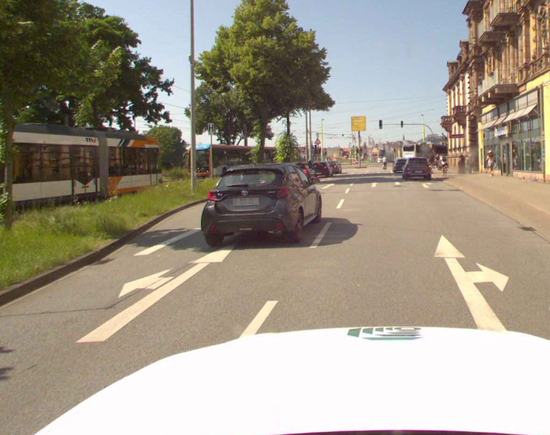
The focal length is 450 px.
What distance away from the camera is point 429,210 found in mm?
11898

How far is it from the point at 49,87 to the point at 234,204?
17.0 ft

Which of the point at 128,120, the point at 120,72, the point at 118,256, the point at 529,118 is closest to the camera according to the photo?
the point at 118,256

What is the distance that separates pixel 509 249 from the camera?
22.7ft

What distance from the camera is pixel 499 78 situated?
28.5 meters

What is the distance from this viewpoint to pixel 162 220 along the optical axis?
14.1m

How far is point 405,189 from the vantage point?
1958cm

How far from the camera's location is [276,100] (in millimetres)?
32725

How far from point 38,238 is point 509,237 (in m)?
8.15

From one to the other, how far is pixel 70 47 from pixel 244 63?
18.6 meters

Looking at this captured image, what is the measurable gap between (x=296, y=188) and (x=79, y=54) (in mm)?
6285

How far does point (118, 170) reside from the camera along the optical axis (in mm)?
24650

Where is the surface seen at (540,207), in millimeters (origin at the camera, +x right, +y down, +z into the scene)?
(7426, -170, 11465)

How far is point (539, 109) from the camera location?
1990cm

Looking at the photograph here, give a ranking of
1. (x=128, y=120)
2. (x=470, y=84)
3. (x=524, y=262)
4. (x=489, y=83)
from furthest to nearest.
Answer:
(x=128, y=120)
(x=470, y=84)
(x=489, y=83)
(x=524, y=262)

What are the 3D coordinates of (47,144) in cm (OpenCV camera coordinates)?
(-851, -296, 1992)

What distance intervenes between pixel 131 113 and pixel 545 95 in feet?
180

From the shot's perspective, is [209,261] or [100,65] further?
[100,65]

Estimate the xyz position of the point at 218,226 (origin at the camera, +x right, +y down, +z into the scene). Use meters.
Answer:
(-0.85, 0.12, 8.09)

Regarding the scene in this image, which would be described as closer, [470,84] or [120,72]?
[120,72]

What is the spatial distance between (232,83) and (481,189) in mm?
18095

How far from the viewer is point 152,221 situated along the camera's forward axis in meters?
13.2

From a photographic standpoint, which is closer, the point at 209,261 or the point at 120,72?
the point at 209,261
